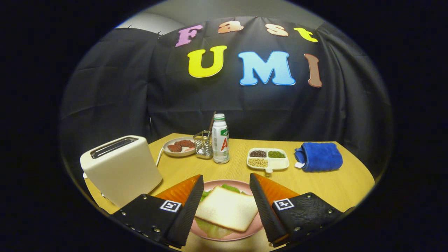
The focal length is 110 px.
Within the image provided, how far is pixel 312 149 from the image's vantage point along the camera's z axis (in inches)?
13.20

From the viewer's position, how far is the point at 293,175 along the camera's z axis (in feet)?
0.992

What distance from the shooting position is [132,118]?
0.747 metres

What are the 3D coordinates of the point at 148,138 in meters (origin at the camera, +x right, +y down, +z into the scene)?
(-0.797, 0.090, 0.955)

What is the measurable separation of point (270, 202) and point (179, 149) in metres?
0.488

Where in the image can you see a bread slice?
(225, 212)

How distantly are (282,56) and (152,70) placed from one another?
1.148 metres

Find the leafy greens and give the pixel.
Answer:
(211, 228)

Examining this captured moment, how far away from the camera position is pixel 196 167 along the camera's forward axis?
1.239 ft

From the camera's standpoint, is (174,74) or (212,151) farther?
(174,74)

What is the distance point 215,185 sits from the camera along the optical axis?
0.860 ft

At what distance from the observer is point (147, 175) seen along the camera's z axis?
0.213 m

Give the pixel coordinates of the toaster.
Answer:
[121,167]

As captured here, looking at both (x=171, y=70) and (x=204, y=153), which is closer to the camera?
(x=204, y=153)

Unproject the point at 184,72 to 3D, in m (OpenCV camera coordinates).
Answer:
(-0.341, -0.526, 0.760)

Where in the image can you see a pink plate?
(231, 237)

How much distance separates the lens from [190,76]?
75.8cm

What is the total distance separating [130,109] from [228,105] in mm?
843

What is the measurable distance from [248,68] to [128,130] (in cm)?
110.8

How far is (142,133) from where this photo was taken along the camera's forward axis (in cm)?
88.0

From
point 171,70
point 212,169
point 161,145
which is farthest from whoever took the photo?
point 171,70
